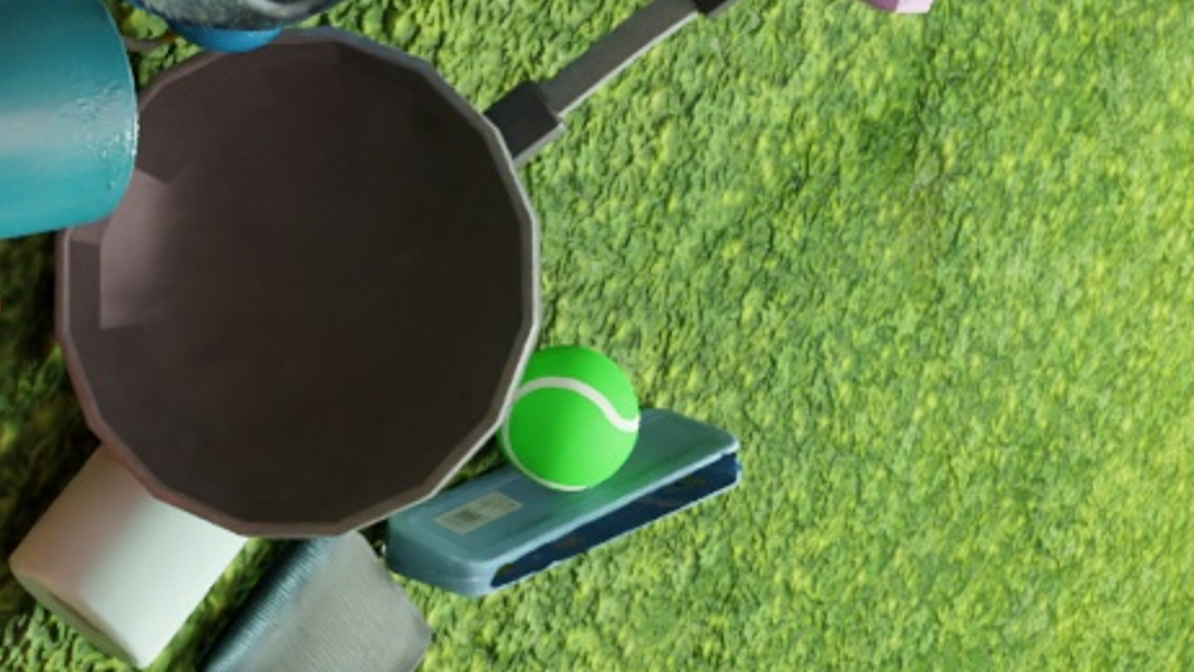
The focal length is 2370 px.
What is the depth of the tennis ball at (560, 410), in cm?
107.0
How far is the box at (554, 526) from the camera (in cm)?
109.7
